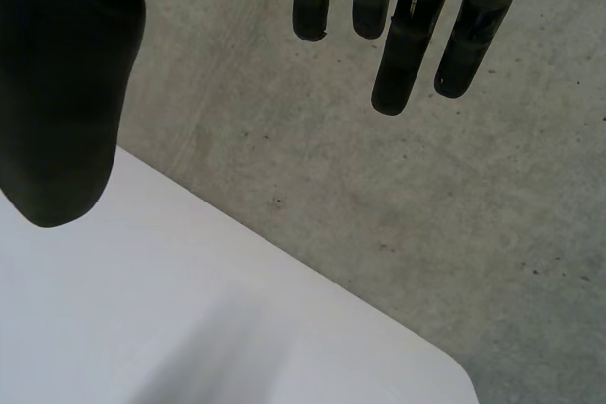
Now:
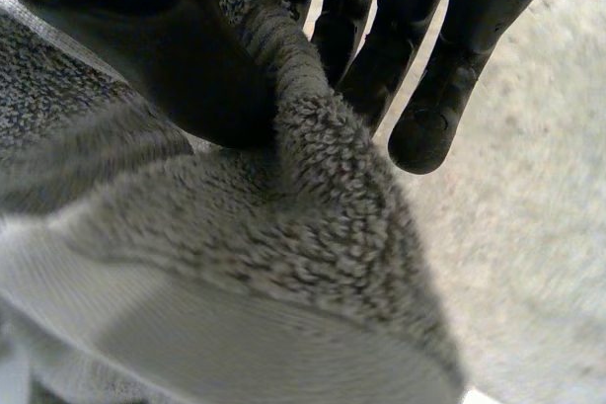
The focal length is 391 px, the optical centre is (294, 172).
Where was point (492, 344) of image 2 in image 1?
[320, 226]
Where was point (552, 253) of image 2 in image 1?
[377, 156]
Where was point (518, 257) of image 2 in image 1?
[352, 157]
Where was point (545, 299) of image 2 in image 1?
[365, 193]
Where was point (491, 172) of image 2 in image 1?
[343, 80]
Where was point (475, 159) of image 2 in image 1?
[332, 66]
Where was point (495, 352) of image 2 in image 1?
[322, 232]
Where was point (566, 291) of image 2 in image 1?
[381, 187]
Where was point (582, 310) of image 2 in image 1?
[390, 202]
